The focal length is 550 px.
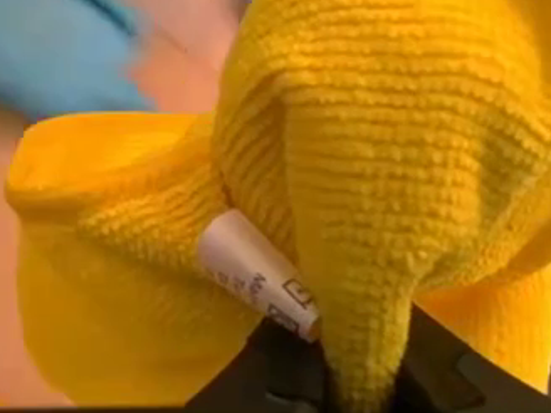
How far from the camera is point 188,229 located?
91mm

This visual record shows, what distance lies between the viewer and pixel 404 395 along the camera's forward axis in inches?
2.75

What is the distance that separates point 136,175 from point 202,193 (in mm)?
13

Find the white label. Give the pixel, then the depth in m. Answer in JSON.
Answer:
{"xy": [251, 274], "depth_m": 0.082}

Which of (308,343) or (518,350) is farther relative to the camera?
(518,350)

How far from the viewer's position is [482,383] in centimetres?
6.4

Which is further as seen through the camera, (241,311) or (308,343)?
(241,311)

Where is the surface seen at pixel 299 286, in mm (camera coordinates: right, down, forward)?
(4, 12, 80)

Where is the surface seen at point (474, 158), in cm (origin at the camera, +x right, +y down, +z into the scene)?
(2.6, -0.6, 7.0)

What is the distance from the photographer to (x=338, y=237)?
0.239 feet

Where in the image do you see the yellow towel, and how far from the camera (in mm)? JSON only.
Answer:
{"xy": [363, 336], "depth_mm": 74}

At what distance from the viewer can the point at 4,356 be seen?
328 millimetres

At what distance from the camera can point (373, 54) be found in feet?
0.231

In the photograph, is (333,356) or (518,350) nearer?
(333,356)

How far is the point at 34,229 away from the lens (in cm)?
10.4

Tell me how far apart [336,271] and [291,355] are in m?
0.013

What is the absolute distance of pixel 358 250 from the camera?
72 mm

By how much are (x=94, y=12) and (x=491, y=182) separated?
1.501 ft

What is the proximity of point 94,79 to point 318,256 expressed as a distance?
40.6 cm
